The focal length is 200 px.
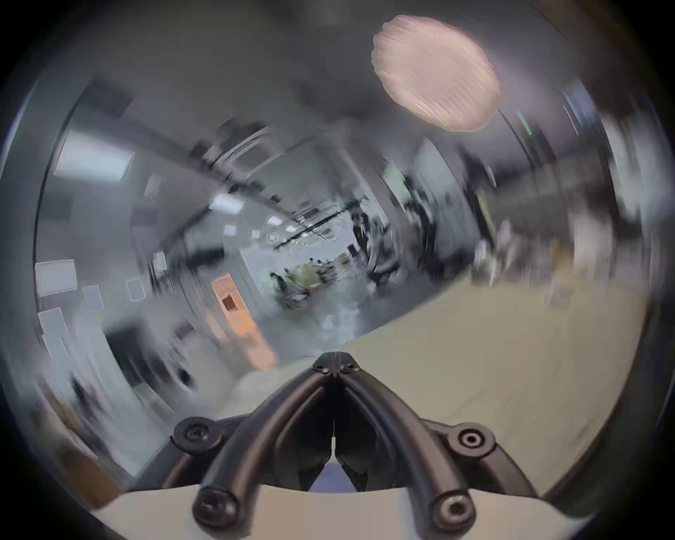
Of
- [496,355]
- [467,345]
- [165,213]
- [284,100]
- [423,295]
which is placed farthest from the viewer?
[165,213]

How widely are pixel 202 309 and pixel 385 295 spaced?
6729mm

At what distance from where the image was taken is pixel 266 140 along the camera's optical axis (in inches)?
108.52

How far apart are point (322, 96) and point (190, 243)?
22.346 feet

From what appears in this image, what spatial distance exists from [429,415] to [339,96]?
21.907 ft

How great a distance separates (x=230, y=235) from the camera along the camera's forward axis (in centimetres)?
695.6

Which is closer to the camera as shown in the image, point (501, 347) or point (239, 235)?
point (501, 347)

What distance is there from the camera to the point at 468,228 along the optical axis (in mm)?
2740

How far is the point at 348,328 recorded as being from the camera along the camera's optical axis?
2.871 meters

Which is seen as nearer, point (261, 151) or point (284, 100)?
point (261, 151)

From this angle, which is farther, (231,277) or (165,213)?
(231,277)

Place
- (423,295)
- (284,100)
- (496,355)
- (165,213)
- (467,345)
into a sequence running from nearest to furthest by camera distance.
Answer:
(496,355)
(467,345)
(423,295)
(284,100)
(165,213)

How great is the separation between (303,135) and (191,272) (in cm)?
648.5

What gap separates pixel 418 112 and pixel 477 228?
204.6 centimetres

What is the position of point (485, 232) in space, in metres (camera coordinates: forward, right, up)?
(2.493, 2.267, 0.584)

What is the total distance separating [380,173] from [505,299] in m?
6.150

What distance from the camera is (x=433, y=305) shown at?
1.099 m

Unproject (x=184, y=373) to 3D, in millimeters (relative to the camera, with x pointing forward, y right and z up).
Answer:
(1799, -1929, -1288)

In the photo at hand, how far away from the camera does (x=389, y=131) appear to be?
18.438ft

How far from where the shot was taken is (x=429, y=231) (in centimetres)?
274.4

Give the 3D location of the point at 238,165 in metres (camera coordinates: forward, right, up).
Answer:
(2.927, -1.747, 1.869)

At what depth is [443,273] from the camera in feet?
8.588

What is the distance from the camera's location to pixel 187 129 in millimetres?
2893
